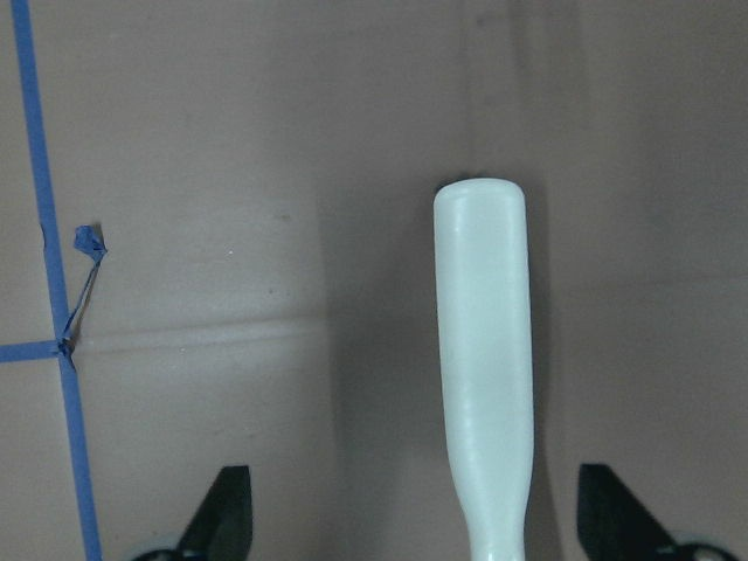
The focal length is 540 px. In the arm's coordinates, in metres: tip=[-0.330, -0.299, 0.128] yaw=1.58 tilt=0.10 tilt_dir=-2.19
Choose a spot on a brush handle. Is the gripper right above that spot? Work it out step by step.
Brush handle: at (479, 213)
Going straight down, the gripper lands at: (421, 374)
Offset right in the image: about 0.026 m
Offset up in the image: about 0.082 m
Image right, in the arm's axes = (cos(yaw), sin(yaw)) = (cos(1.58), sin(1.58)) = (-0.009, 1.000)
Image up, in the arm's axes = (-sin(yaw), cos(yaw)) = (-1.000, -0.009)
Move = offset right * image right + offset up * image up = 0.026 * (-0.009, 1.000) + 0.082 * (-1.000, -0.009) = (-0.082, 0.025) m
Target = tip + move = (-0.330, -0.299) + (-0.082, 0.025) = (-0.412, -0.274) m
Distance to move = sqrt((-0.082)^2 + 0.025^2) = 0.086 m
Lined up (within 0.02 m)? 0.086 >= 0.02, so no
